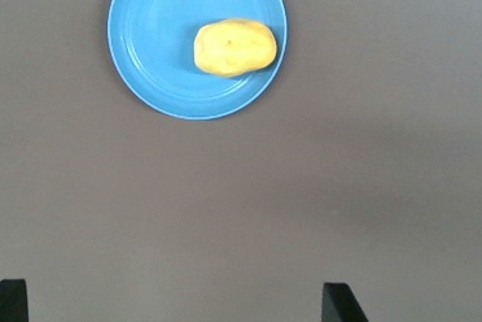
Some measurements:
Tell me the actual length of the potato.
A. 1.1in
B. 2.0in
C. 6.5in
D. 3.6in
D
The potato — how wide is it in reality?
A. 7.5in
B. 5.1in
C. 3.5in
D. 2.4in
D
